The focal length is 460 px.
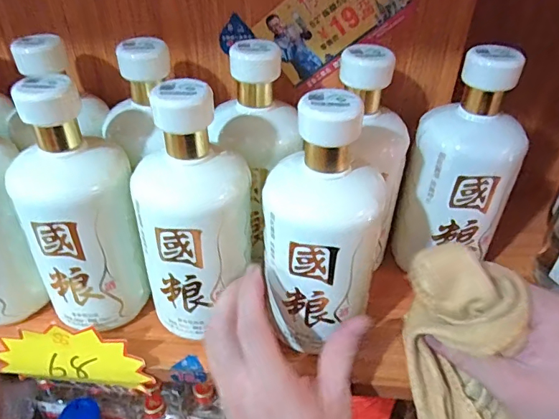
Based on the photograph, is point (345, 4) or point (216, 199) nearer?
point (216, 199)

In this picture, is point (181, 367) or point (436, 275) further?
point (181, 367)

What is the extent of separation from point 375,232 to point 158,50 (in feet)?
0.668

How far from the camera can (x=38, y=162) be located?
0.297 meters

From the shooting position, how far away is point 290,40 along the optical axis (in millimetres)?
372

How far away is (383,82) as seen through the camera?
1.099 ft

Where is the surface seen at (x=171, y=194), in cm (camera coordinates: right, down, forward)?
(-6.8, -1.0, 29.0)

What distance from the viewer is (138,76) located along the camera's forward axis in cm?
33.9

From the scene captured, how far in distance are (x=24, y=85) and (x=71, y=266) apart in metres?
0.123

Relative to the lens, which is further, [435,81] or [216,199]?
[435,81]

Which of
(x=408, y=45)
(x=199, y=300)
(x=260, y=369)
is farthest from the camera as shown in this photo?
(x=408, y=45)

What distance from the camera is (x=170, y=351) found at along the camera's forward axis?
362 mm

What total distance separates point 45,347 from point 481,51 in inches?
15.06

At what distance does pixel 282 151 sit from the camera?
0.343m

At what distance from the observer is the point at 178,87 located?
0.277 meters

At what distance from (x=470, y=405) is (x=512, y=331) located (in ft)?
0.219

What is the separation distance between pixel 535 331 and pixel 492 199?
0.108 meters

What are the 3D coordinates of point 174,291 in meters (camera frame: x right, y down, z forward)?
(-0.076, 0.059, 0.330)

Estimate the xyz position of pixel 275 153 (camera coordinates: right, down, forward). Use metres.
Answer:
(-0.003, -0.041, 0.343)

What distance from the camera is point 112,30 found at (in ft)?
1.230

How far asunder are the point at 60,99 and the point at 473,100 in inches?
11.28

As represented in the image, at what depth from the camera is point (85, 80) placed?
0.399 m

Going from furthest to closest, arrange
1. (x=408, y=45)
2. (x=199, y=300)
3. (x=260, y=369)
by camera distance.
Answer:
(x=408, y=45) > (x=199, y=300) > (x=260, y=369)
